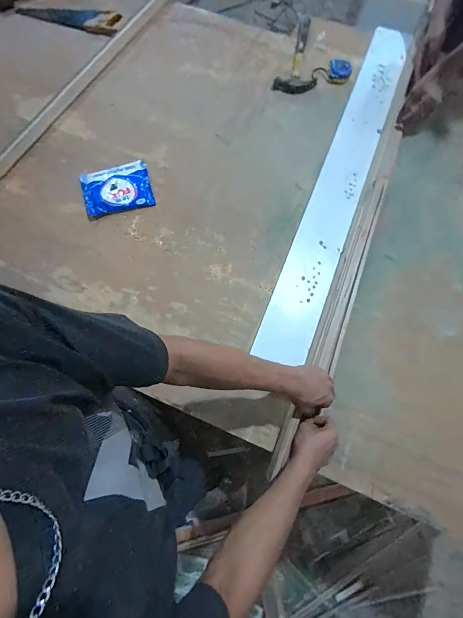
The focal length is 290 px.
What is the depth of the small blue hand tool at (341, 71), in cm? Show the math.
Edge pixels: (340, 58), (340, 84)
Real size across the view ~ 8.1 cm
Apparent size = 84 - 58 = 26 px
Depth = focal length * real size / apparent size = 290 * 8.1 / 26 = 90.3 cm
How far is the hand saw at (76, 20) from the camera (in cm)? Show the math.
Edge pixels: (16, 10), (118, 24)
Real size across the view ~ 36.0 cm
Apparent size = sqrt((118 - 16)**2 + (24 - 10)**2) = 103 px
Depth = focal length * real size / apparent size = 290 * 36.0 / 103 = 101.4 cm
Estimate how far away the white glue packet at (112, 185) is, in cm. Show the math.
Edge pixels: (83, 199), (150, 182)
Real size across the view ~ 19.3 cm
Apparent size = sqrt((150 - 83)**2 + (199 - 182)**2) = 69 px
Depth = focal length * real size / apparent size = 290 * 19.3 / 69 = 81.1 cm
